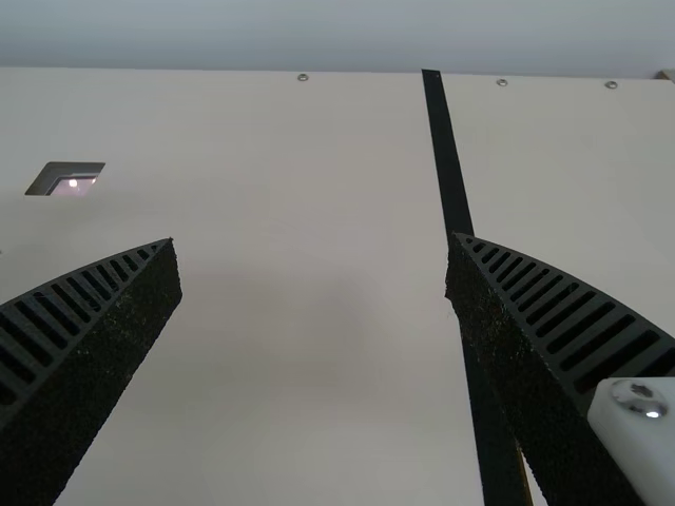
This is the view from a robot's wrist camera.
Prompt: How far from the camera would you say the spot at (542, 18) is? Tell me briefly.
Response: Roughly 53.6cm from the viewpoint.

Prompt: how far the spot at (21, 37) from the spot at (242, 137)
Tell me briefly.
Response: Straight line: 39.6cm.

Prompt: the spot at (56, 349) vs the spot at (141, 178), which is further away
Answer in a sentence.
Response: The more distant is the spot at (141, 178).

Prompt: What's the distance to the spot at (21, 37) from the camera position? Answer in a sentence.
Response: I'd estimate 57.5cm.

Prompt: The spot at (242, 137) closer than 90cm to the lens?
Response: Yep.

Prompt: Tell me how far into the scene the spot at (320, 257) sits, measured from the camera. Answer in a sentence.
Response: I'd say 35.5cm.

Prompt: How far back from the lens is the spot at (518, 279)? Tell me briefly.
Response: Around 9.6cm.

